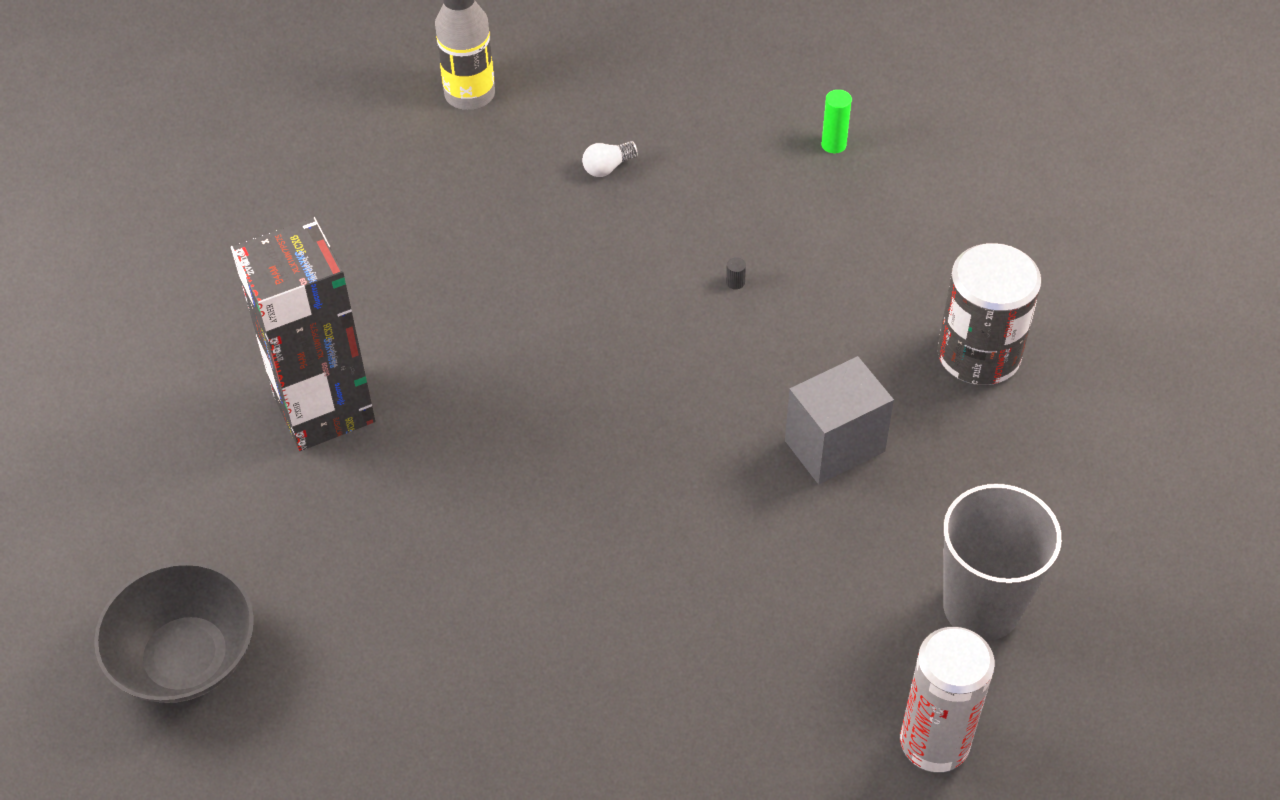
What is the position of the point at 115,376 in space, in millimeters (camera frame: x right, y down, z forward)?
(-463, -21, 1601)

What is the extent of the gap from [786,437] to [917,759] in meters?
0.314

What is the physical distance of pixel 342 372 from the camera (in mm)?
1498

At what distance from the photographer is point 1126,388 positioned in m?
1.581

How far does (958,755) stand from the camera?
134.4 centimetres

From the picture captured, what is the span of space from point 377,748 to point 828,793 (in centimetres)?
34.3

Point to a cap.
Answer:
(735,273)

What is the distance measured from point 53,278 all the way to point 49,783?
0.512 metres

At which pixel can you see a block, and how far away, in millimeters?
(838, 419), 1473 millimeters

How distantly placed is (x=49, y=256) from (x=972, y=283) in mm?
846

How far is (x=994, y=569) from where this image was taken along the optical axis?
1456 mm

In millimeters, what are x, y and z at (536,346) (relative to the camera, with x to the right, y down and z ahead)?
(-92, -48, 1616)

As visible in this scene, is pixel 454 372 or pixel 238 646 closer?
pixel 238 646

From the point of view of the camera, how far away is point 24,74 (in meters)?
1.835

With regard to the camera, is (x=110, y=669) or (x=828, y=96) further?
(x=828, y=96)

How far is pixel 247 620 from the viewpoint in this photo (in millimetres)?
1414

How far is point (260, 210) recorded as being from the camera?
1.719 m

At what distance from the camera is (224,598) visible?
56.62 inches

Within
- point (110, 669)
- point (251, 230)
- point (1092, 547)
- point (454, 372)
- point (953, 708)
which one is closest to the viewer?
point (953, 708)
